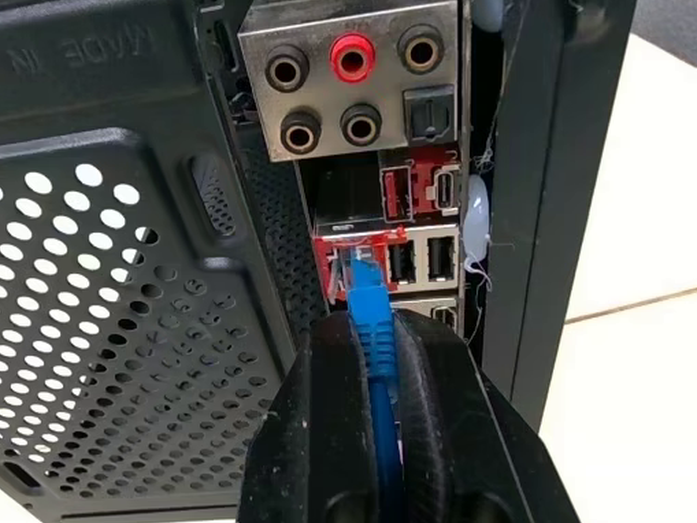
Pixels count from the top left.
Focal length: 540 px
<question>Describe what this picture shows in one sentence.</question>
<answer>A black gripper holds a blue network cable at a port on the back of a black computer case, near a panel of round audio jacks and several USB ports.</answer>
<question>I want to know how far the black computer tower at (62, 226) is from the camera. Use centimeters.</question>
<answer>11.0 cm or so.</answer>
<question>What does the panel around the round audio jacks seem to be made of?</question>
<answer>Silver-coloured metal</answer>
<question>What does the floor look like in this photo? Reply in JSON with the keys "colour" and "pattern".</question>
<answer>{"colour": "cream or off-white", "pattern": "large plain tiles with a thin darker line between them"}</answer>
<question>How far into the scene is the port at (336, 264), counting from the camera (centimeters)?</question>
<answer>I'd estimate 12.2 cm.</answer>
